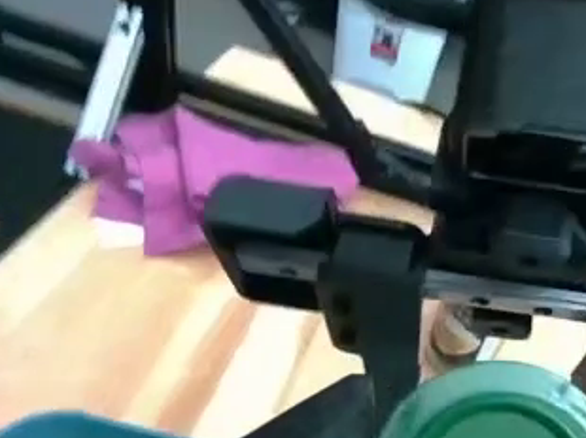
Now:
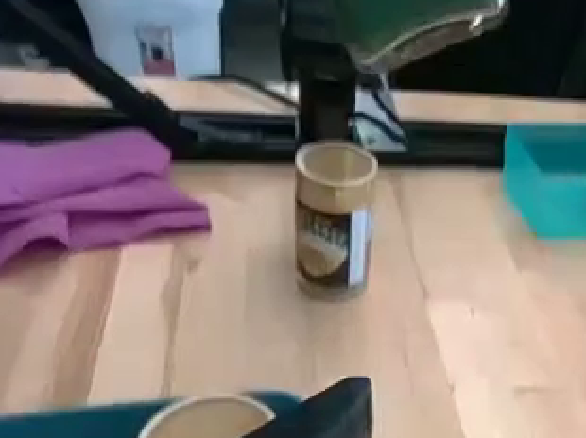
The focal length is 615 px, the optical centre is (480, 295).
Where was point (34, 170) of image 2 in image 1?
[242, 167]
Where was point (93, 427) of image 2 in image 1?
out of view
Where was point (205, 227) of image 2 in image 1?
hidden
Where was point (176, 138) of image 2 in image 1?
[367, 167]
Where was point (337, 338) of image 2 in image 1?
hidden
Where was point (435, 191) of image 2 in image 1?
out of view
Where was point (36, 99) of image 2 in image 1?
[269, 90]
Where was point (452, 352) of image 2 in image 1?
out of view
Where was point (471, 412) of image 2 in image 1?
out of view
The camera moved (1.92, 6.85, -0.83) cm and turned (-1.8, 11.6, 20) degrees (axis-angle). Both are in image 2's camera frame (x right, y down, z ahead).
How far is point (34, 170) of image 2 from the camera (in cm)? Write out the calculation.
In image 1: (242, 167)
Lens distortion: small
With the camera's turn undone = (242, 167) rotated by (1.8, -11.6, -20) degrees = (47, 255)
Disparity in y = 255 - 170 = 85 px
Pixels from centre = 255 - 295 = -40 px
Depth = (focal length · move down - pixels from centre · move ahead) / disparity = (615 · 6.85 - (-40) · (-0.83)) / 85 = (4212.75 - 33.2) / 85 = 4179.55 / 85 = 49.2 cm
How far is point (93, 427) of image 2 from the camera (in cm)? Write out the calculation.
In image 1: out of view, so can't triangulate
Depth by eye ≈ 29.6 cm
